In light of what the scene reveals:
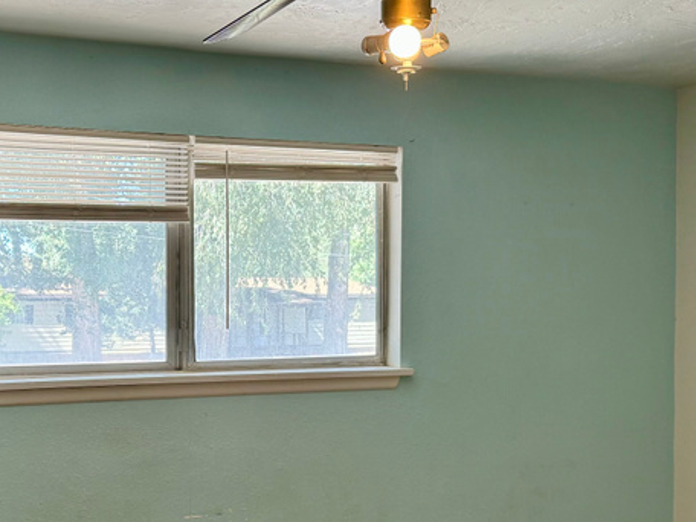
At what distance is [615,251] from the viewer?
454cm

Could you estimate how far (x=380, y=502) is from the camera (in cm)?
400

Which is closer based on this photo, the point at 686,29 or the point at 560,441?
the point at 686,29

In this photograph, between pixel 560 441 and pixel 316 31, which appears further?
pixel 560 441

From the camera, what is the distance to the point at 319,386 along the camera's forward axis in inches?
153

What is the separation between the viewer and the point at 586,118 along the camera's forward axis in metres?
4.49

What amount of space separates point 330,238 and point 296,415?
2.25ft

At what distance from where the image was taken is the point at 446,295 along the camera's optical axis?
164 inches

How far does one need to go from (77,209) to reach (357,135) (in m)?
1.12

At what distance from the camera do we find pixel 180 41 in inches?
141

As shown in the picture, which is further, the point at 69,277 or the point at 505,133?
the point at 505,133

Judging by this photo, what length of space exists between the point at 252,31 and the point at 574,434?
2.15m

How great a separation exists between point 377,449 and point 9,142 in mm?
1766

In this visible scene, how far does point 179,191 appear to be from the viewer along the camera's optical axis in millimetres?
3680

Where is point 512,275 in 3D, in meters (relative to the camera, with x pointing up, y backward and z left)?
(-0.06, -4.31, -0.65)

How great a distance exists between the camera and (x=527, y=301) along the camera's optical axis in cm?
435

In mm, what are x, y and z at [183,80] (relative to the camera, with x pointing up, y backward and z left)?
(636, -3700, 582)

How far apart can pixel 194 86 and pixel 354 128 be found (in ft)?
2.14

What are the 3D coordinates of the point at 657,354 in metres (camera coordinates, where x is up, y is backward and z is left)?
(-0.41, -4.63, -1.31)

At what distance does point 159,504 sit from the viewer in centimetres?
358

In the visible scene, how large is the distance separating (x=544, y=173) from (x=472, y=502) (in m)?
1.36
